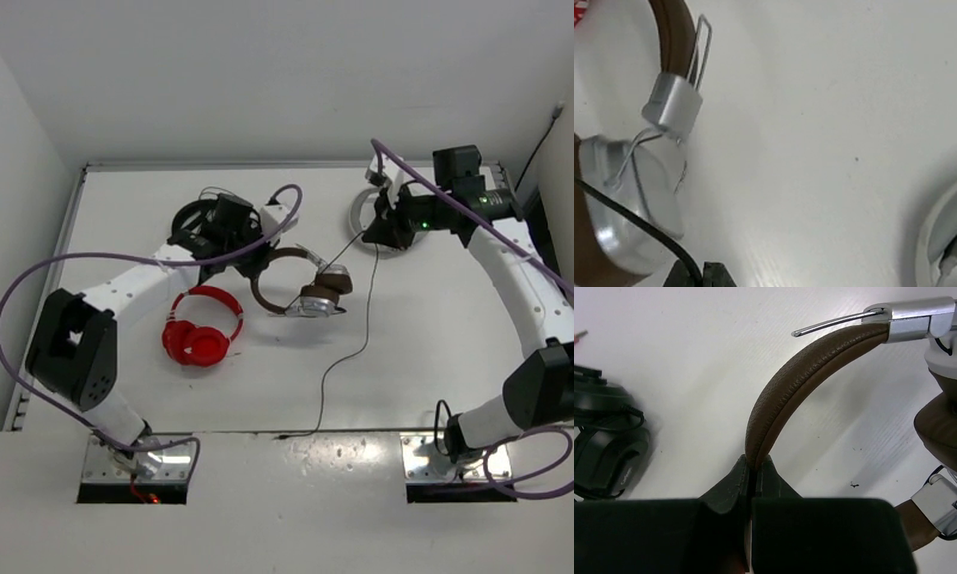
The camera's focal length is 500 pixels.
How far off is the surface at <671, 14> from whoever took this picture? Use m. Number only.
0.262
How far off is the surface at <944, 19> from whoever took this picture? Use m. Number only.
0.456
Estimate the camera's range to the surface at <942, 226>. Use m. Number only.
0.374
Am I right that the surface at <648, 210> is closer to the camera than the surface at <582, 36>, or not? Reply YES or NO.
YES
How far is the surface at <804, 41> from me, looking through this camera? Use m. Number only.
0.442
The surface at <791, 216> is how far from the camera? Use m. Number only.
0.402
